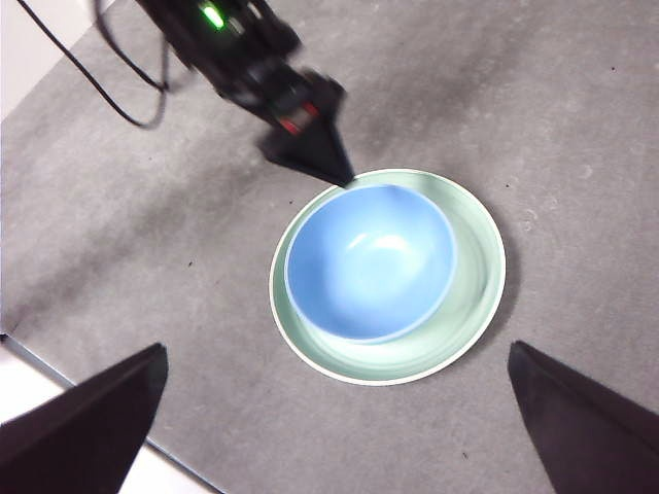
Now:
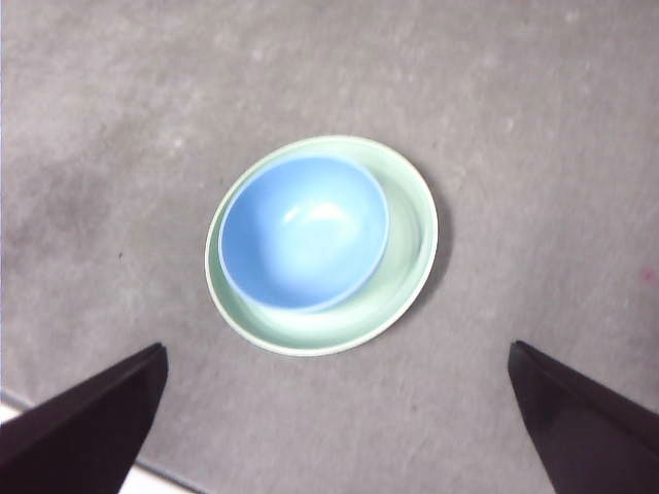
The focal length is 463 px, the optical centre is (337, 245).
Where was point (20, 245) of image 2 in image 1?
[99, 244]
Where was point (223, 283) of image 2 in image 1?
[285, 302]
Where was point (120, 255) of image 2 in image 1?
[190, 264]
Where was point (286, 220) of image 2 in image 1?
[351, 247]
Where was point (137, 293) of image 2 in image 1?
[202, 302]
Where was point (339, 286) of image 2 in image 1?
[397, 319]
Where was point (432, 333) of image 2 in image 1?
[491, 379]
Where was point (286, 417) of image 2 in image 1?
[333, 444]
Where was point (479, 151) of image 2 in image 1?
[554, 196]
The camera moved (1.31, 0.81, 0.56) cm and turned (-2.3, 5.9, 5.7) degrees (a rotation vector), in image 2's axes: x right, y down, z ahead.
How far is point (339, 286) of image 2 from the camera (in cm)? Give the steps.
Match in image 1: (397, 319)
Lens distortion: small
Corrected for the turn = (397, 319) rotated by (2.3, -5.9, -5.7) degrees = (355, 296)
Parallax in x = 355 - 339 = 16 px
Pixels from centre = 355 - 337 = 18 px
Depth = (focal length × move right - pixels from centre × move ahead) / parallax = (463 × 1.31 - 18 × 0.56) / 16 = (606.53 - 10.08) / 16 = 596.45 / 16 = 37.3 cm
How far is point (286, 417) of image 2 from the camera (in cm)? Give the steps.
Match in image 1: (333, 444)
Lens distortion: small
Corrected for the turn = (333, 444) rotated by (2.3, -5.9, -5.7) degrees = (304, 425)
Parallax in x = 304 - 286 = 18 px
Pixels from centre = 304 - 337 = -33 px
Depth = (focal length × move right - pixels from centre × move ahead) / parallax = (463 × 1.31 - (-33) × 0.56) / 18 = (606.53 - (-18.48)) / 18 = 625.01 / 18 = 34.7 cm
